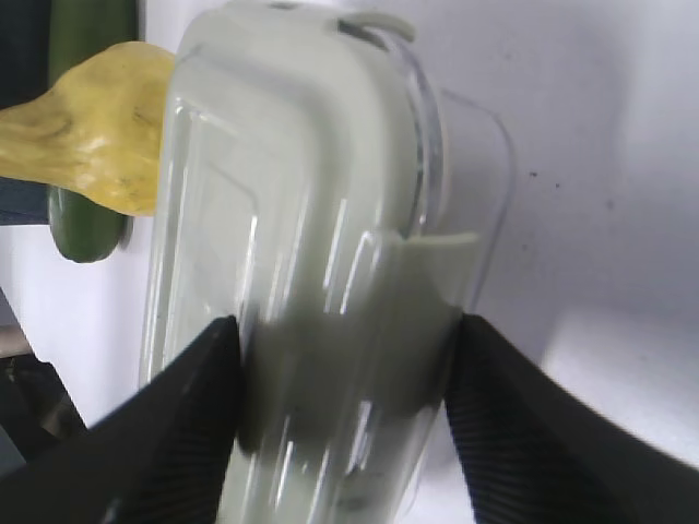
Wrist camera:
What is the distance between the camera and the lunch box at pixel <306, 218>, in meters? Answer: About 0.096 meters.
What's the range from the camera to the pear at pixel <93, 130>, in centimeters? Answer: About 20.2 centimeters.
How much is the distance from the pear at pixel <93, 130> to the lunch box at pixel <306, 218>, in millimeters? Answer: About 143 millimeters.
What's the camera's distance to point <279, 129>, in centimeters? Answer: About 10.0 centimeters.
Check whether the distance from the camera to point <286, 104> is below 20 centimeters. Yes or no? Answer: Yes.
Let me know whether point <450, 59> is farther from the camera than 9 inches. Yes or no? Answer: No.
